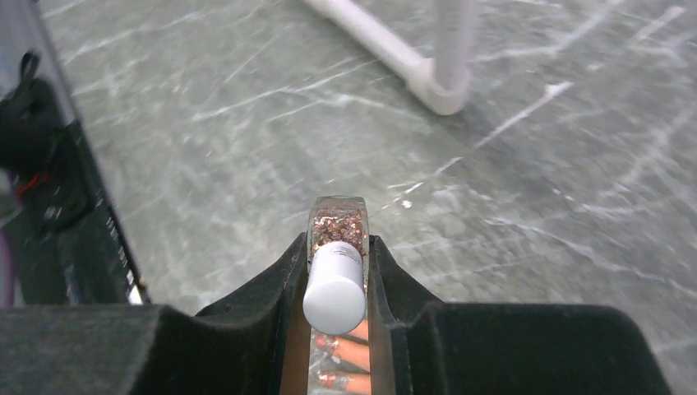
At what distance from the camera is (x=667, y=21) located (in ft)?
0.99

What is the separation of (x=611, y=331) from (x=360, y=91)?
1.099 ft

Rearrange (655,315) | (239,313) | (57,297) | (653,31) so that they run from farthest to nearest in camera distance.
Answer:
(57,297)
(653,31)
(655,315)
(239,313)

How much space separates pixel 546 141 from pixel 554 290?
0.12 metres

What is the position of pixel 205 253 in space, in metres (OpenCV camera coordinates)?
(-0.144, 0.055, 0.342)

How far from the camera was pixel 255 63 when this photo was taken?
0.38m

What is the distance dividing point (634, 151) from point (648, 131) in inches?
0.79

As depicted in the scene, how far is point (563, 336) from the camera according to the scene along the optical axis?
31 mm

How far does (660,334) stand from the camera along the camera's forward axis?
25.3 cm

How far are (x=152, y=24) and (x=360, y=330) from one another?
1.393 feet

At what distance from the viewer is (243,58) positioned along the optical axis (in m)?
0.39

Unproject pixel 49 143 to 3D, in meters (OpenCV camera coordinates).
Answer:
(-0.333, -0.057, 0.385)

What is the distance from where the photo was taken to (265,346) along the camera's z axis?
0.07m

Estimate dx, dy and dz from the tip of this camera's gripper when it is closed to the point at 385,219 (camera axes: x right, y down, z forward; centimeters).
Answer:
(3.2, 0.2, 16.4)

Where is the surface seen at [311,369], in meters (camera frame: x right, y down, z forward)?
(-0.037, 0.145, 0.297)

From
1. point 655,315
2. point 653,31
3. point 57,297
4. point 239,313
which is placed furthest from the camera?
point 57,297

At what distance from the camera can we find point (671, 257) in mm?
262

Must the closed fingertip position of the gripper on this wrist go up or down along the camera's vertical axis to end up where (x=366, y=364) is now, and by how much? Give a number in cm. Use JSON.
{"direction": "down", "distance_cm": 11.0}

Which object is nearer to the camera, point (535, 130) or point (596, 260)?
point (596, 260)

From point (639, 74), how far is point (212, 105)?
40.0 centimetres

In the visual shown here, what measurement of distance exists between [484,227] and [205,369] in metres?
0.28

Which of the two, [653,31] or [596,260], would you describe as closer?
[596,260]

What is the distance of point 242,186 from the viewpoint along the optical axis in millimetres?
350

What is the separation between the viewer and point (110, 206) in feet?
1.25

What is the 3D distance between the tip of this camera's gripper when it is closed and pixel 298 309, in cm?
5.3

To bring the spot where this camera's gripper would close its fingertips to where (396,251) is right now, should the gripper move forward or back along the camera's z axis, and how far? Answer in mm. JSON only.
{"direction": "forward", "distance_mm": 156}

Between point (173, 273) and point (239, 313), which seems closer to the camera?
point (239, 313)
